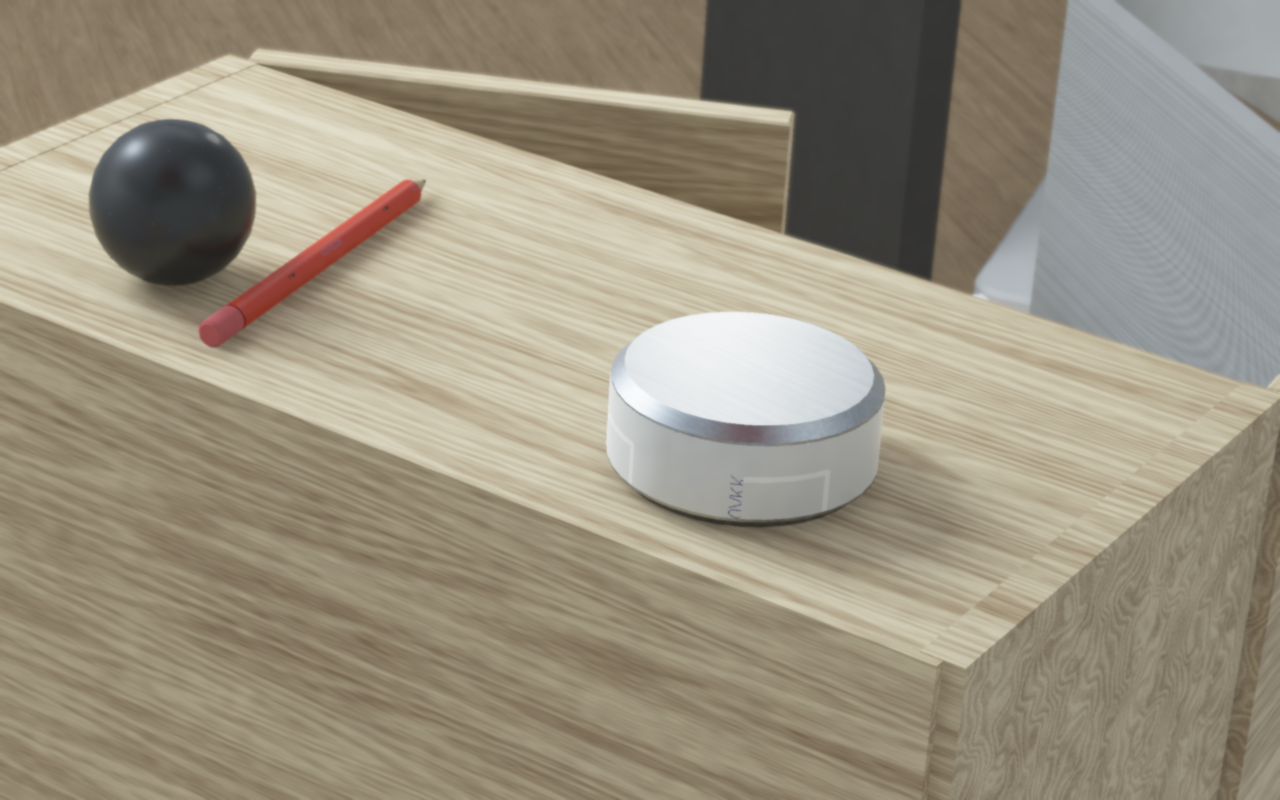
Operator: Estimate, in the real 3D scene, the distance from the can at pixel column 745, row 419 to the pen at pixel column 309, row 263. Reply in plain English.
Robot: About 8.3 in.
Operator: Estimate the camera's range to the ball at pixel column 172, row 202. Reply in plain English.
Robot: I'd say 41.0 in.
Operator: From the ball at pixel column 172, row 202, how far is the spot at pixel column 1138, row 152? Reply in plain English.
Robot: Looks like 57.2 in.
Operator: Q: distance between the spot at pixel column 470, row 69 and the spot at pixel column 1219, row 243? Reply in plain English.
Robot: About 126.0 in, straight-line.
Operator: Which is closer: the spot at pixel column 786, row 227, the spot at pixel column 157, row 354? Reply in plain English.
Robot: The spot at pixel column 157, row 354 is the nearer one.
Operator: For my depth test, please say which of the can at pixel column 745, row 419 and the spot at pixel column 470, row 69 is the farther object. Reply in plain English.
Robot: The spot at pixel column 470, row 69 is farther.
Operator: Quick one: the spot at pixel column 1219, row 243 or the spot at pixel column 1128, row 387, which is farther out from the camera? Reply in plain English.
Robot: The spot at pixel column 1219, row 243 is farther.
